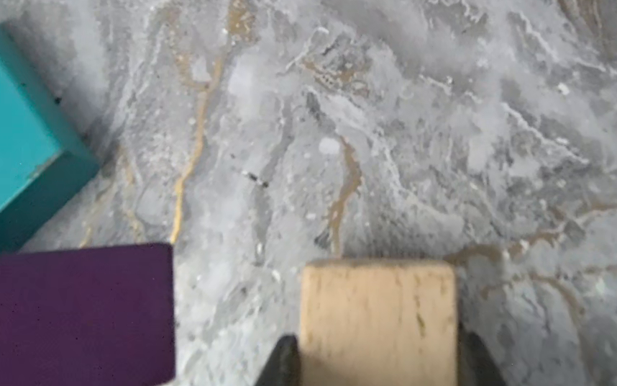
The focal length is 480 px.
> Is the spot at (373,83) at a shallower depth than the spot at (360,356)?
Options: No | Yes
No
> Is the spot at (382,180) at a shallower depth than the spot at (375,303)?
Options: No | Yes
No
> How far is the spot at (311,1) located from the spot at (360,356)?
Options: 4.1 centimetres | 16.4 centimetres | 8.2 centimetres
8.2 centimetres
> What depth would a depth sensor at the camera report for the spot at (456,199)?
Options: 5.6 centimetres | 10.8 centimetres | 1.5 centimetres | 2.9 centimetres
10.8 centimetres
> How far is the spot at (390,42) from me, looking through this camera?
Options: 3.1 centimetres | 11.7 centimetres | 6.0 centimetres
11.7 centimetres
